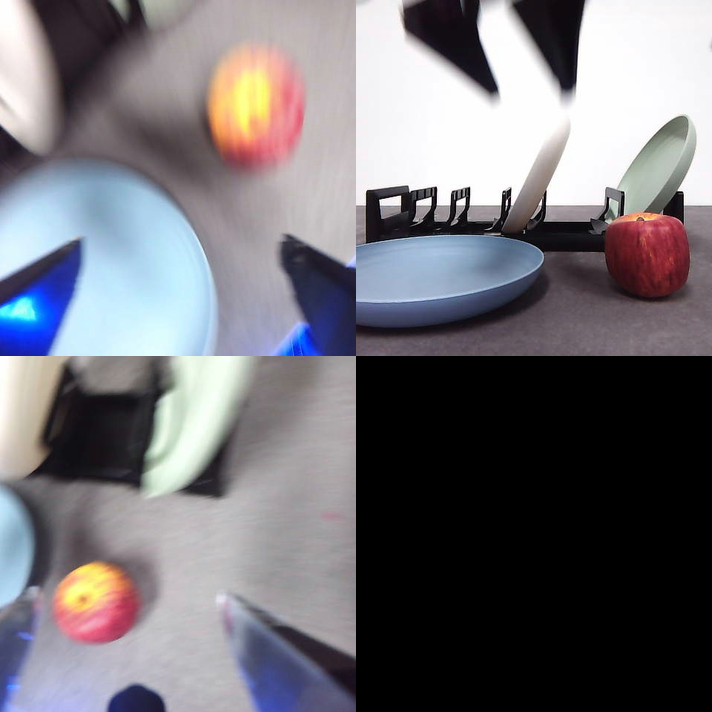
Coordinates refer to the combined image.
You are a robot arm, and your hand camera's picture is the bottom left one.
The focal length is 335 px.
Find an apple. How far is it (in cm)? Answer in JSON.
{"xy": [96, 603], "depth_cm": 27.6}
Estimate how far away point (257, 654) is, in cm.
9.5
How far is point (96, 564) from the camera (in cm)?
29.8
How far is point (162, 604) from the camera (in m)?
0.324
